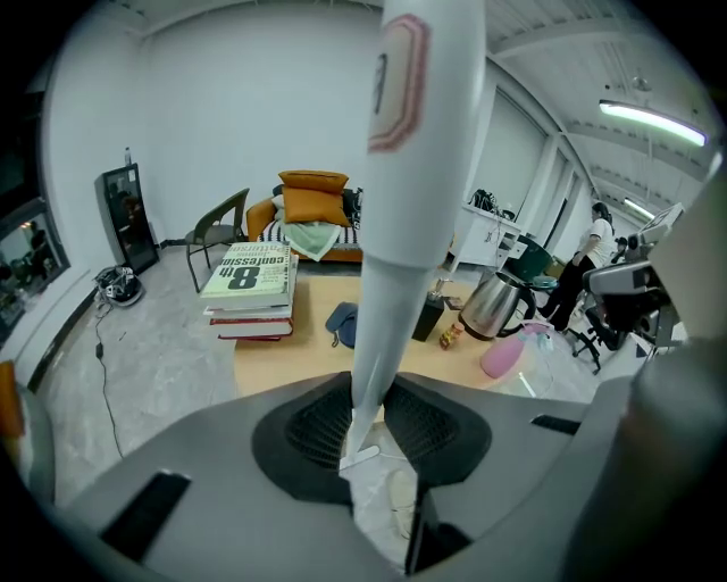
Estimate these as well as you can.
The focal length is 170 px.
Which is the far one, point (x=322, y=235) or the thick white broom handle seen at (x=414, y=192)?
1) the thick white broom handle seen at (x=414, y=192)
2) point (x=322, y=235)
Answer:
2
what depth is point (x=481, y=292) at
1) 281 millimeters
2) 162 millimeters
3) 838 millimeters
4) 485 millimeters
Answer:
4
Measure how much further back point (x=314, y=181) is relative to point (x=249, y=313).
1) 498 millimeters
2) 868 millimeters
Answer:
2
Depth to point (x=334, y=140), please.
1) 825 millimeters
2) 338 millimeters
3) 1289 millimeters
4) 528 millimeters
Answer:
3
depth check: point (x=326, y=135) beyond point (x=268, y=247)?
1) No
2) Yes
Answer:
2
